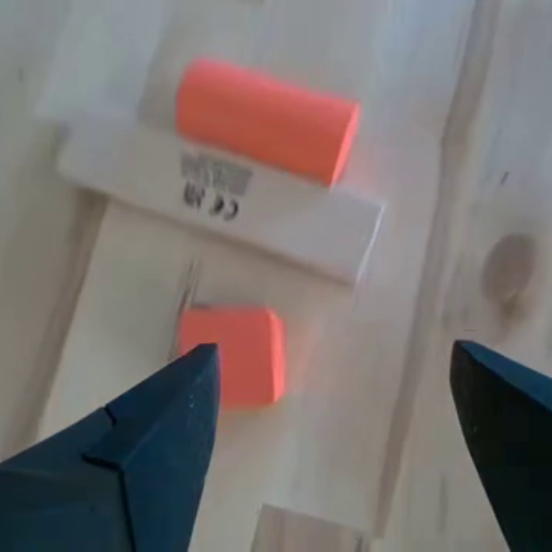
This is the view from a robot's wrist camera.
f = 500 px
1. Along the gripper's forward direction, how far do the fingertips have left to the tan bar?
87 millimetres.
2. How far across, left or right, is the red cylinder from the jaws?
Left: 20 millimetres.
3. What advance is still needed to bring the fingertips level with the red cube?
42 millimetres.
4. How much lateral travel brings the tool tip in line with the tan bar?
Left: 38 millimetres.
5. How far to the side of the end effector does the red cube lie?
Left: 29 millimetres.
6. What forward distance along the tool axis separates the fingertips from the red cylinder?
88 millimetres.
